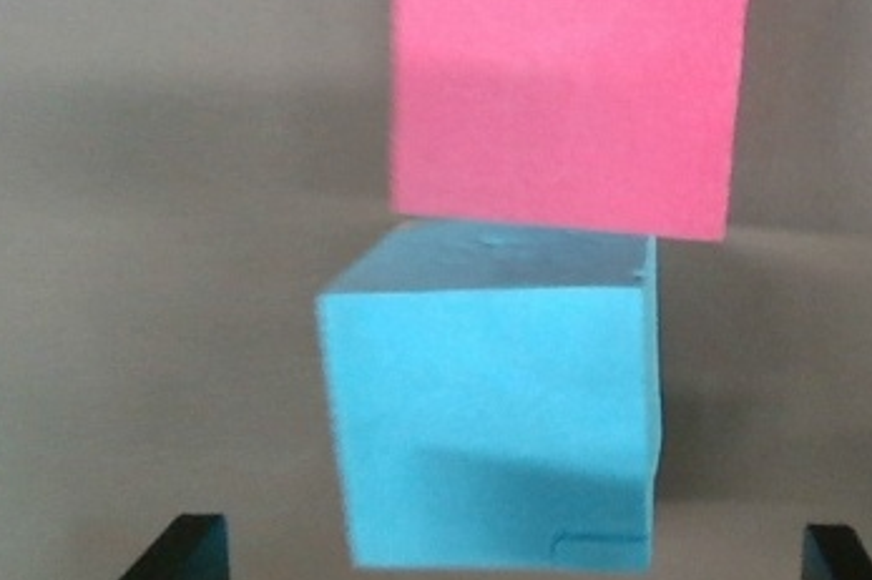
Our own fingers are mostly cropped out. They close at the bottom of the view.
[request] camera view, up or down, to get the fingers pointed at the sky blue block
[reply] up
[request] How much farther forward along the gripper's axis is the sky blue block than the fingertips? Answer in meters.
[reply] 0.008
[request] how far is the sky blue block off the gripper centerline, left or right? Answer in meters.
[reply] left: 0.005
